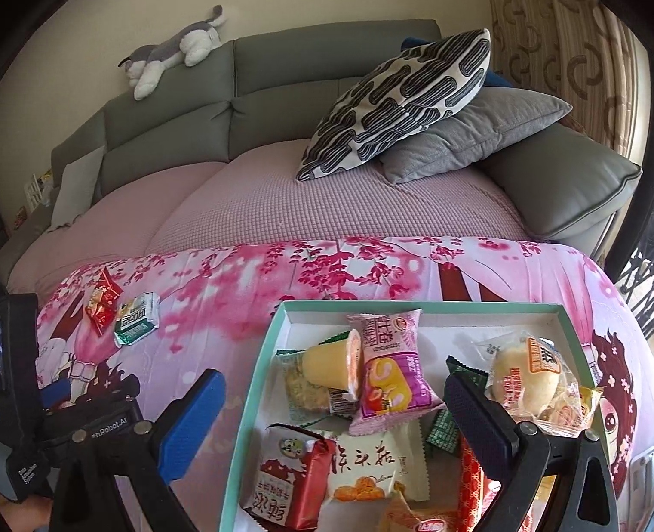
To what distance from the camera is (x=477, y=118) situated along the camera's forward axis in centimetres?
36.4

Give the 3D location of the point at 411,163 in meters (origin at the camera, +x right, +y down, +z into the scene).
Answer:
(0.140, -0.176, 0.408)

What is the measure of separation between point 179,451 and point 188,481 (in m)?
0.15

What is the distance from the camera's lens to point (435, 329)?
22.7 centimetres

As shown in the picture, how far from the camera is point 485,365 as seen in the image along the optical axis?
191 mm

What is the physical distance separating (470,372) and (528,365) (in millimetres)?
52

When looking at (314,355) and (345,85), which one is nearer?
(314,355)

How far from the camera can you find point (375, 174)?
451 millimetres

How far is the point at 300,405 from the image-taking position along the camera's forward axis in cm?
17.1

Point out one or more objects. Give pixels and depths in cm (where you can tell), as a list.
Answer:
- grey sofa (177,119): 82.8 cm
- black-and-white patterned pillow (405,102): 33.9 cm
- pink roll packet (391,374): 15.9 cm
- grey pillow (478,127): 36.3 cm
- red packet (101,305)
- teal-rimmed box (250,403): 16.9 cm

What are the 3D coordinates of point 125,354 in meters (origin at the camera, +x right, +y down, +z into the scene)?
(-0.247, 0.100, 0.240)

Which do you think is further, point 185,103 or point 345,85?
point 185,103

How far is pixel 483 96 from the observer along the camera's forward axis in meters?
0.36

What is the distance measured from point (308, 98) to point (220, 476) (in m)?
0.94

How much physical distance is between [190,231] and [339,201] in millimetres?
274

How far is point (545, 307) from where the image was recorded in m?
0.20

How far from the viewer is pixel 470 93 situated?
312mm
